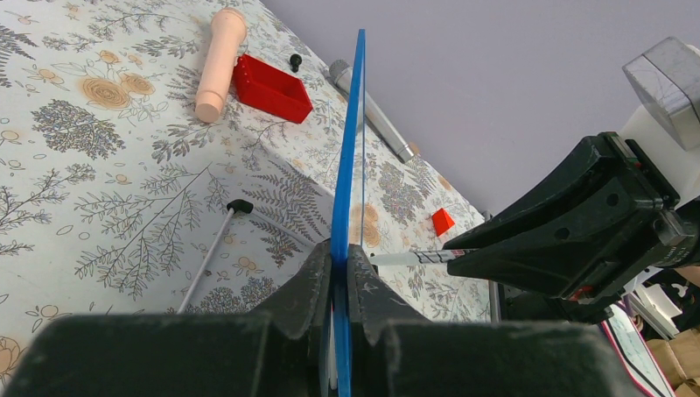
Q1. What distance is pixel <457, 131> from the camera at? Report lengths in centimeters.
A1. Depth: 80.0 cm.

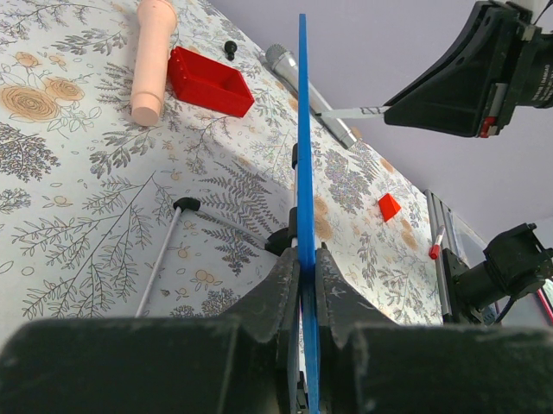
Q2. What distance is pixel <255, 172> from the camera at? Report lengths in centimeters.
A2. Depth: 46.1 cm.

